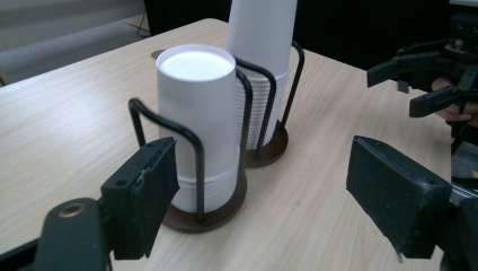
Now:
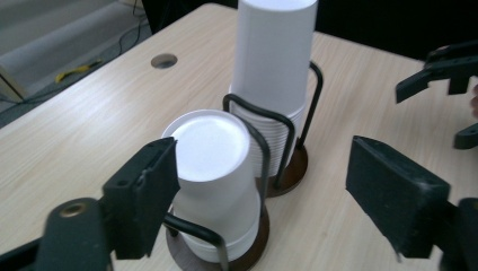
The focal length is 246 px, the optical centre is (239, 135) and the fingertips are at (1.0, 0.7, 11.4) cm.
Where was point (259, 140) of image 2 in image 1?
[245, 83]
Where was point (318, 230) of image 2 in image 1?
[292, 199]
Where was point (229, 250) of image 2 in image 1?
[207, 188]
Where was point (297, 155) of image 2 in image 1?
[278, 135]
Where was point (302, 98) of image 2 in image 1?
[286, 67]
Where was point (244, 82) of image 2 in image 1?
[235, 41]
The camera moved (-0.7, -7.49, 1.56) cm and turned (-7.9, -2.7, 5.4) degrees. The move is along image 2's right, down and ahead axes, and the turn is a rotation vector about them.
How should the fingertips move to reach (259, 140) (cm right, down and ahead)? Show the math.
Same point in image 1: (245, 83)
Lens distortion: small
With the camera's turn undone = (245, 83) rotated by (7.9, 2.7, -5.4) degrees = (250, 45)
Parallax in y = 45 - 140 = -95 px
Pixels from centre = 45 - 135 = -90 px
Depth = (focal length × move down - pixels from centre × move ahead) / parallax = (246 × (-7.49) - (-90) × 1.56) / (-95) = (-1842.54 - (-140.4)) / (-95) = -1702.14 / (-95) = 17.9 cm
Right of the camera = (x - centre x) × depth / focal length = (259 - 239) × 17.9 / 246 = 1.5 cm
Down from the camera = (y - centre y) × depth / focal length = (140 - 135) × 17.9 / 246 = 0.4 cm
From the fingertips = (right, down, depth) - fingertips = (1.5, 0.4, 17.9) - (1.0, 0.7, 11.4) = (0.5, -0.3, 6.5) cm
Between the fingers? no
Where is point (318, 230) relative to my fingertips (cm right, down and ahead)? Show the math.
Same point in image 1: (292, 199)
Lens distortion: small
With the camera's turn undone = (292, 199) rotated by (7.9, 2.7, -5.4) degrees = (307, 159)
Parallax in y = 159 - 230 = -71 px
Pixels from centre = 159 - 135 = 24 px
Depth = (focal length × move down - pixels from centre × move ahead) / parallax = (246 × (-7.49) - 24 × 1.56) / (-71) = (-1842.54 - 37.44) / (-71) = -1879.98 / (-71) = 26.5 cm
Right of the camera = (x - centre x) × depth / focal length = (318 - 239) × 26.5 / 246 = 8.5 cm
Down from the camera = (y - centre y) × depth / focal length = (230 - 135) × 26.5 / 246 = 10.2 cm
From the fingertips = (right, down, depth) - fingertips = (8.5, 10.2, 26.5) - (1.0, 0.7, 11.4) = (7.5, 9.5, 15.1) cm
Between the fingers? no
